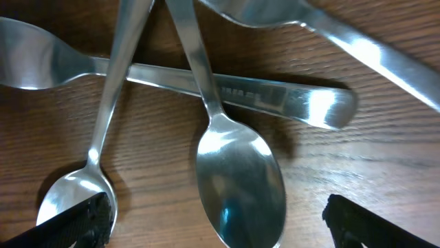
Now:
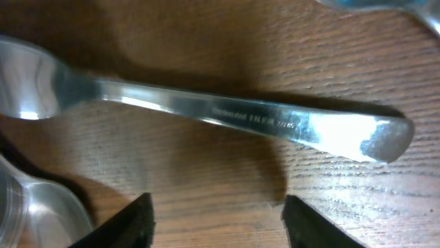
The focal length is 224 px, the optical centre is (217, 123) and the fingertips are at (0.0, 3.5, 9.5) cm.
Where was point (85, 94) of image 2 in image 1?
[81, 69]
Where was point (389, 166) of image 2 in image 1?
[348, 135]
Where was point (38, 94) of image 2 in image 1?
[37, 68]
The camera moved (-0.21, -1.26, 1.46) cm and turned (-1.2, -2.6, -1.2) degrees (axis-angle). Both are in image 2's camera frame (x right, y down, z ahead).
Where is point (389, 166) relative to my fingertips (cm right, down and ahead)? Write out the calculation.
In image 1: (348, 135)
Lens distortion: small
With the camera's turn undone = (348, 135) rotated by (1.2, 2.6, 1.2) degrees = (362, 133)
Shift in y = 133 - 166 = -33 px
Pixels from centre = 133 - 123 = 10 px
Depth = (focal length * move down - pixels from centre * move ahead) / shift = (224 * (-1.26) - 10 * 1.46) / (-33) = (-282.24 - 14.6) / (-33) = -296.84 / (-33) = 9.0 cm
Right of the camera = (x - centre x) * depth / focal length = (389 - 217) * 9.0 / 224 = 6.9 cm
Down from the camera = (y - centre y) * depth / focal length = (166 - 123) * 9.0 / 224 = 1.7 cm
From the fingertips = (right, down, depth) - fingertips = (6.9, 1.7, 9.0) - (0.0, 3.5, 9.5) = (6.9, -1.8, -0.5) cm
If I closed now, would that point be between the fingertips? no
